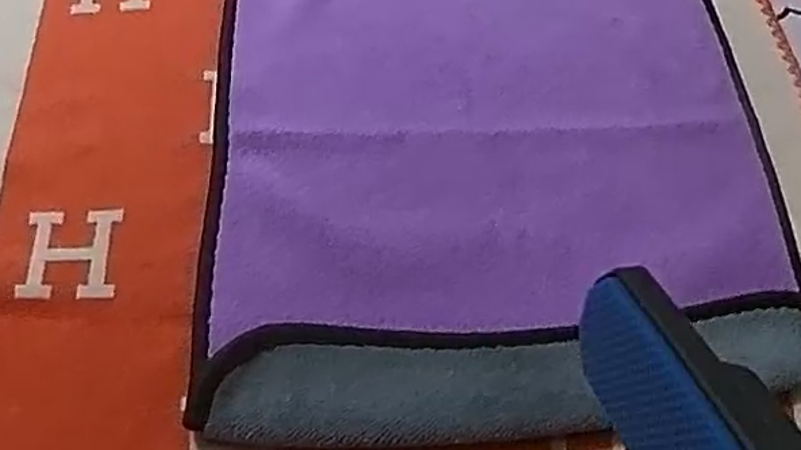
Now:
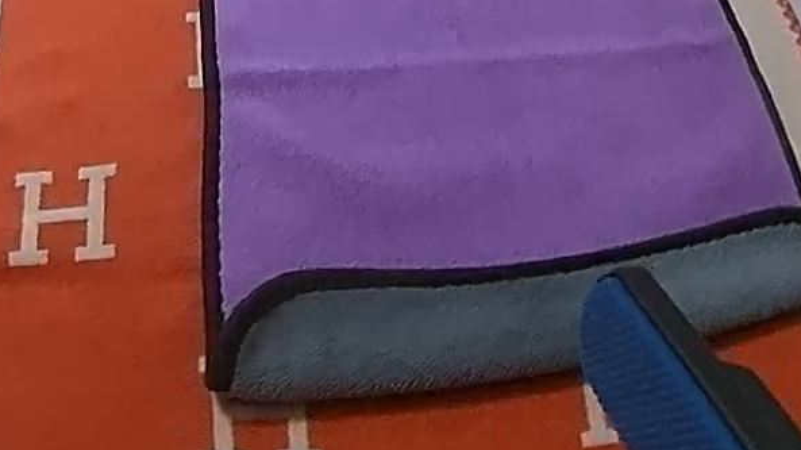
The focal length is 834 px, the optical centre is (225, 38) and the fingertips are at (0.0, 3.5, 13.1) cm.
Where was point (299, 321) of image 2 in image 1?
[277, 371]
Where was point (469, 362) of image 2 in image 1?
[438, 423]
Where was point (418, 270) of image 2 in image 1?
[398, 332]
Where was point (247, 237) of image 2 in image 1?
[238, 288]
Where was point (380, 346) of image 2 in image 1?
[353, 401]
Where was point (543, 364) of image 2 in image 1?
[512, 431]
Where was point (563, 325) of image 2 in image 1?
[536, 394]
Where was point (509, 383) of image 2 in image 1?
[477, 446]
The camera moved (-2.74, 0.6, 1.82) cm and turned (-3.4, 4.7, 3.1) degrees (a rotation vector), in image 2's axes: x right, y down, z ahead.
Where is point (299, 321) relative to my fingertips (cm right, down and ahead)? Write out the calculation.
In image 1: (277, 371)
Lens distortion: significant, but it mostly cancels in the depth
With the camera's turn undone = (277, 371) rotated by (3.4, -4.7, -3.1) degrees = (224, 313)
Disparity in x = 224 - 299 = -75 px
Pixels from centre = 224 - 225 = -1 px
Depth = (focal length * move right - pixels from centre * move ahead) / disparity = (834 * (-2.74) - (-1) * 1.82) / (-75) = (-2285.16 - (-1.82)) / (-75) = -2283.34 / (-75) = 30.4 cm
Right of the camera: about 2.8 cm
Down from the camera: about 10.8 cm
Offset = (right, down, depth) - fingertips = (2.8, 10.8, 30.4) - (0.0, 3.5, 13.1) = (2.8, 7.3, 17.3) cm
Is that point where the fingertips would close? no
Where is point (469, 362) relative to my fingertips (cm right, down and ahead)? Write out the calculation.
In image 1: (438, 423)
Lens distortion: significant, but it mostly cancels in the depth
With the camera's turn undone = (438, 423) rotated by (3.4, -4.7, -3.1) degrees = (380, 349)
Disparity in x = 380 - 469 = -89 px
Pixels from centre = 380 - 225 = 155 px
Depth = (focal length * move right - pixels from centre * move ahead) / disparity = (834 * (-2.74) - 155 * 1.82) / (-89) = (-2285.16 - 282.1) / (-89) = -2567.26 / (-89) = 28.8 cm
Right of the camera: about 9.2 cm
Down from the camera: about 12.3 cm
Offset = (right, down, depth) - fingertips = (9.2, 12.3, 28.8) - (0.0, 3.5, 13.1) = (9.2, 8.8, 15.7) cm
Is that point where the fingertips would close? no
